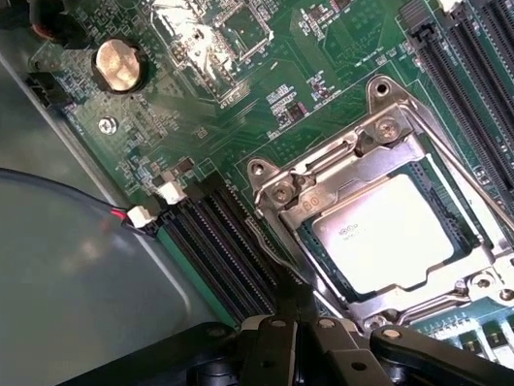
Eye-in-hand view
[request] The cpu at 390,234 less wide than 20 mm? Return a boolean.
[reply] false
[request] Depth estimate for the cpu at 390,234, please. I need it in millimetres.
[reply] I'd say 145 mm.
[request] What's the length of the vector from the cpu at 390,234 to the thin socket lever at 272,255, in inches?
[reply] Straight line: 2.0 in.
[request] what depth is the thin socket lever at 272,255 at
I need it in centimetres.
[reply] 16.8 cm.
